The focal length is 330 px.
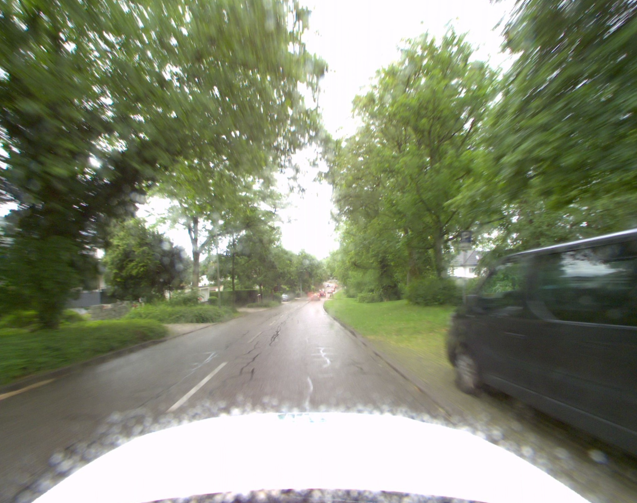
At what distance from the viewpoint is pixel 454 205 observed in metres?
10.2

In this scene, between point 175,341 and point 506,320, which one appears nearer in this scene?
point 506,320

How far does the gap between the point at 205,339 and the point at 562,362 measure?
1076 cm

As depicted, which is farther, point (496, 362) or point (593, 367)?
point (496, 362)

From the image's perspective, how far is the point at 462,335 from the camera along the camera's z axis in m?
4.78

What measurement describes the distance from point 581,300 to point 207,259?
31.5 metres

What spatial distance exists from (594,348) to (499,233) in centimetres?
3838

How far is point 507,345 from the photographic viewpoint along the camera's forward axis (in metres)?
3.77

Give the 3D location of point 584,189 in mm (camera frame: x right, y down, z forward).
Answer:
(7657, -1693, 10357)

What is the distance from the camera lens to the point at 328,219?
22.8 m

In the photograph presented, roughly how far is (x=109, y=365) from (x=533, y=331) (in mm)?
8345

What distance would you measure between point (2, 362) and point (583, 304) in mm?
8682

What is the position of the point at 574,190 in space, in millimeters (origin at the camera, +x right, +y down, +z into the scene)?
(7498, -1715, 10558)

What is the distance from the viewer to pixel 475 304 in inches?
178

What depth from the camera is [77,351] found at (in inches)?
294

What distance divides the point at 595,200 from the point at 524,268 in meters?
9.21

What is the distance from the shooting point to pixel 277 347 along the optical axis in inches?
350

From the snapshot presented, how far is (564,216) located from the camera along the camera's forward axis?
76.9 feet

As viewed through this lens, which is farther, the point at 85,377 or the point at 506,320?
the point at 85,377

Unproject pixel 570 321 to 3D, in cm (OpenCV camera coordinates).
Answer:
(212, 60, 290)

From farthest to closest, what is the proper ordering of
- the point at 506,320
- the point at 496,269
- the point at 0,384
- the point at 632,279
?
1. the point at 0,384
2. the point at 496,269
3. the point at 506,320
4. the point at 632,279

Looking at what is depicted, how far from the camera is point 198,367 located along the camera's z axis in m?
6.62

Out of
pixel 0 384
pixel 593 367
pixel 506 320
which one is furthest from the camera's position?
pixel 0 384
